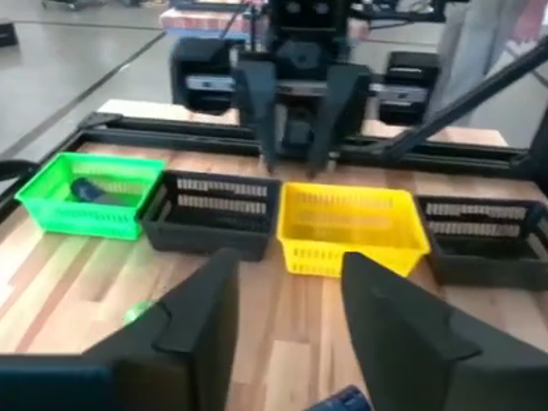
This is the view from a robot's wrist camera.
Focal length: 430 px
| proximity winner point [320, 24] vs point [3, 343] | Point [320, 24]. |
| farther target (point [268, 248], point [534, 112]) | Point [534, 112]. |
| point [499, 214] range from camera | 21.2 inches. |
| point-to-point distance point [268, 248]–point [215, 120] | 14.3 inches. |
| direct distance point [3, 343]–point [320, 24] | 15.6 inches. |
| distance camera to point [215, 120] | 31.4 inches. |
| estimated depth of point [240, 204] | 22.0 inches. |
